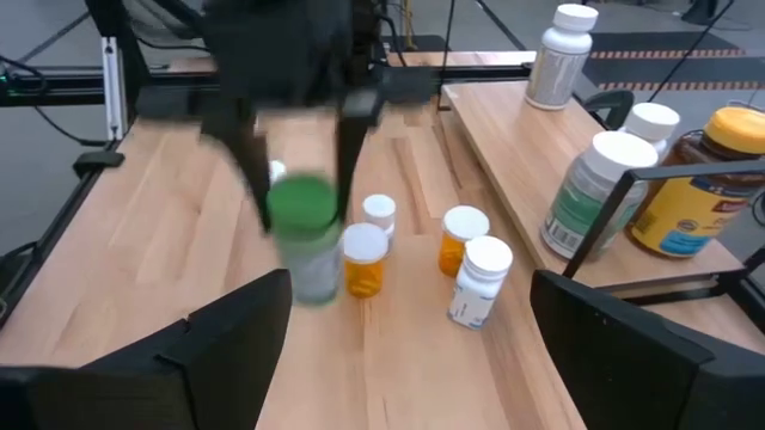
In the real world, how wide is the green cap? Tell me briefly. Just about 4.4 centimetres.
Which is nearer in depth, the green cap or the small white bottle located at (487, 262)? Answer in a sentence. The green cap sits closer.
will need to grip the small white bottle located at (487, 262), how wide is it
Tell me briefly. Just about 3.7 centimetres.
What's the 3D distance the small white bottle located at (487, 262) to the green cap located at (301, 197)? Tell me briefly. Close to 16.6 centimetres.
